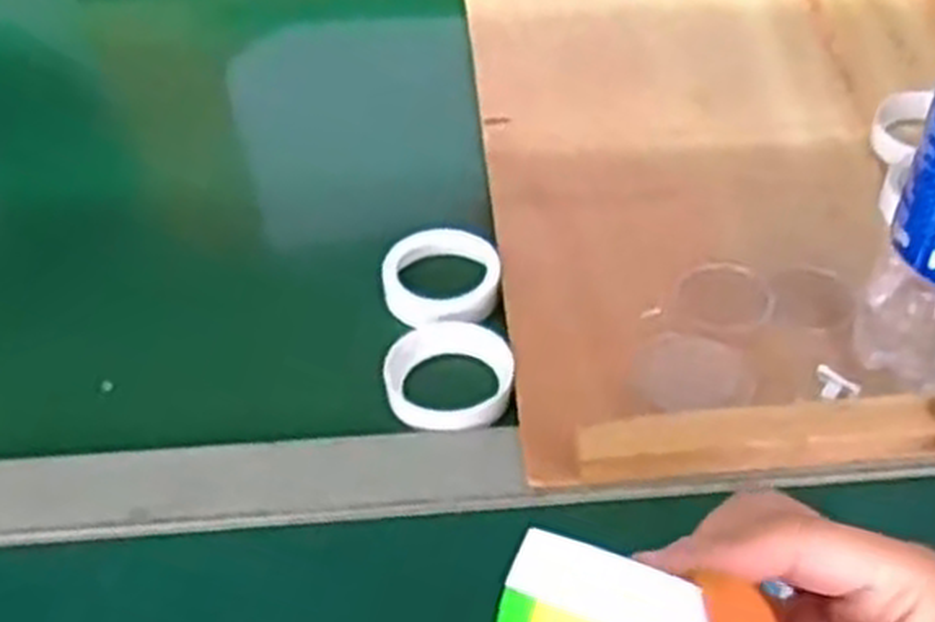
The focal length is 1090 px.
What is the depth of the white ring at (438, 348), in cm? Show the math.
Opposite edges: (382, 377), (514, 377)
Physical size ~ 5.7 cm
Size in the image = 514 - 382 = 132 px
Depth = focal length * physical size / size in the image = 1090 * 5.7 / 132 = 47.1 cm
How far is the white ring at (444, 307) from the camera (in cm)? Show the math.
Opposite edges: (380, 276), (501, 276)
Physical size ~ 5.5 cm
Size in the image = 501 - 380 = 121 px
Depth = focal length * physical size / size in the image = 1090 * 5.5 / 121 = 49.5 cm
